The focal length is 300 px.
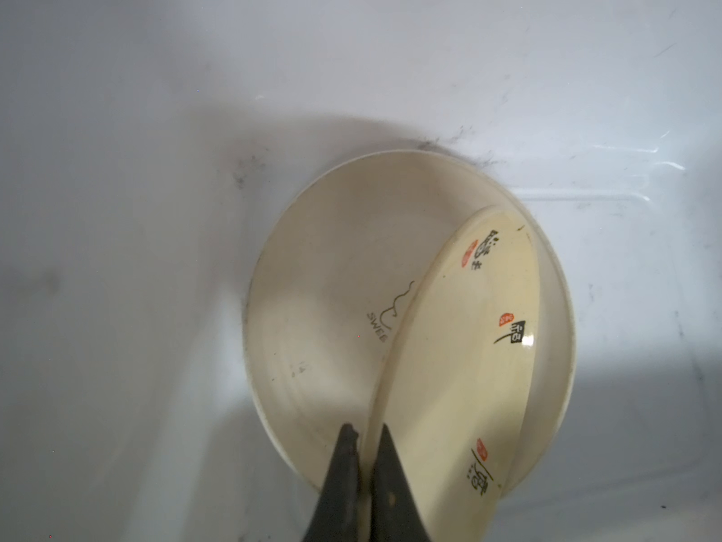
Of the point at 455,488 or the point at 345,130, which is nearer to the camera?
the point at 455,488

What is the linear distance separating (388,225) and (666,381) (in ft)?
0.776

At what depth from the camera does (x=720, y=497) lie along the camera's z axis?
0.221m

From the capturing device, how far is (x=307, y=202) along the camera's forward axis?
0.598 ft

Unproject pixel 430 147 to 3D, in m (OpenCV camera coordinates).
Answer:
(0.050, -0.084, 0.218)

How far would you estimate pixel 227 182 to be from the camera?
7.84 inches

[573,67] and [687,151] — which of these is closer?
[573,67]

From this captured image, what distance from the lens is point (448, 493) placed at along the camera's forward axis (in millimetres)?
138

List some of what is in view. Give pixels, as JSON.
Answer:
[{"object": "cream plate", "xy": [460, 357]}]

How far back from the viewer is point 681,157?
0.799ft

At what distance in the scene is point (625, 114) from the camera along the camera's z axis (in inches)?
7.59

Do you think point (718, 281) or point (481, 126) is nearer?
point (481, 126)

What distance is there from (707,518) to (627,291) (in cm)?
15.4

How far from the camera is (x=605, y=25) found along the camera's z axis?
137 millimetres

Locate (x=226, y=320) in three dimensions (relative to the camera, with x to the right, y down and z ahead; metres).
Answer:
(-0.083, 0.028, 0.188)

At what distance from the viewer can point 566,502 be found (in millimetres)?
203

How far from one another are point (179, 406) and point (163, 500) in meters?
0.046

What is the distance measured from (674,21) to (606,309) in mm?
167
